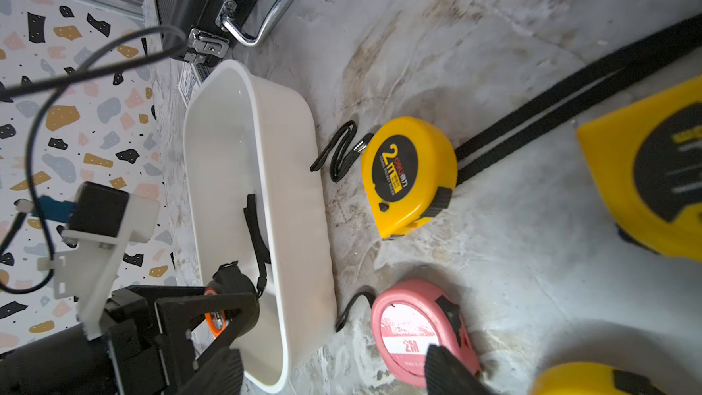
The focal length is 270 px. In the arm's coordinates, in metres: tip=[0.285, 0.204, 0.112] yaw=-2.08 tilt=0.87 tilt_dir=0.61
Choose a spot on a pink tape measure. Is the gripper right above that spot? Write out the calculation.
Pink tape measure: pixel (417, 319)
Where the gripper would land: (454, 283)
Offset right in the picture ~ -0.013 m
Offset up in the picture ~ -0.018 m
Picture right, in the arm's axes = (cos(yaw), sin(yaw)) = (cos(-2.08), sin(-2.08)) = (-0.487, -0.873)
Picture up, in the arm's axes = (-sin(yaw), cos(yaw)) = (0.873, -0.487)
Move = offset right * picture right + offset up * picture up = -0.013 * (-0.487, -0.873) + (-0.018) * (0.873, -0.487) = (-0.009, 0.020) m
Goal = tip + move = (0.285, 0.204) + (-0.009, 0.020) = (0.276, 0.224) m
Distance to move = sqrt((-0.009)**2 + 0.020**2) = 0.022 m
Lined up (within 0.02 m)? 0.022 >= 0.02, so no
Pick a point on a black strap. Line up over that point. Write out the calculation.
Black strap: pixel (338, 324)
Where the gripper would land: (454, 283)
Offset right in the picture ~ -0.094 m
Offset up in the picture ~ -0.060 m
Picture right, in the arm's axes = (cos(yaw), sin(yaw)) = (cos(-2.08), sin(-2.08)) = (-0.487, -0.873)
Picture up, in the arm's axes = (-sin(yaw), cos(yaw)) = (0.873, -0.487)
Move = offset right * picture right + offset up * picture up = -0.094 * (-0.487, -0.873) + (-0.060) * (0.873, -0.487) = (-0.007, 0.111) m
Goal = tip + move = (0.285, 0.204) + (-0.007, 0.111) = (0.278, 0.315) m
Distance to move = sqrt((-0.007)**2 + 0.111**2) = 0.111 m
Lined up before moving (within 0.02 m)? 0.111 >= 0.02, so no
